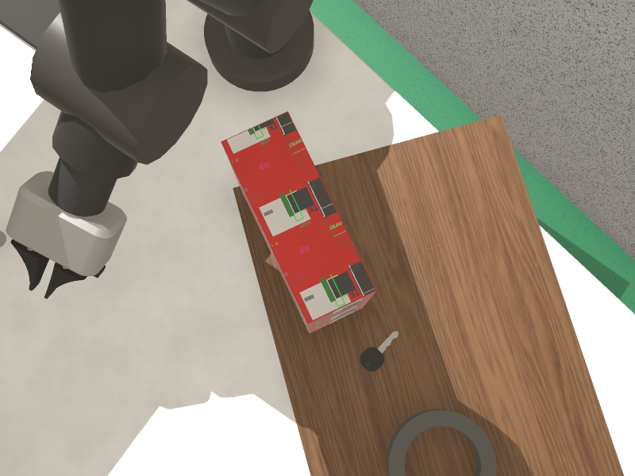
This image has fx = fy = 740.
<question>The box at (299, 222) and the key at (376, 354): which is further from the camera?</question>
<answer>The key.</answer>
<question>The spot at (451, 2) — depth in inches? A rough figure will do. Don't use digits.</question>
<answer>Forty-nine inches.</answer>
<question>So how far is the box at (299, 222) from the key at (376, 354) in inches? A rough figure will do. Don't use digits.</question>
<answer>Nine inches.</answer>
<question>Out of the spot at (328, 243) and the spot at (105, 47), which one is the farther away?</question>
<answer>The spot at (328, 243).</answer>
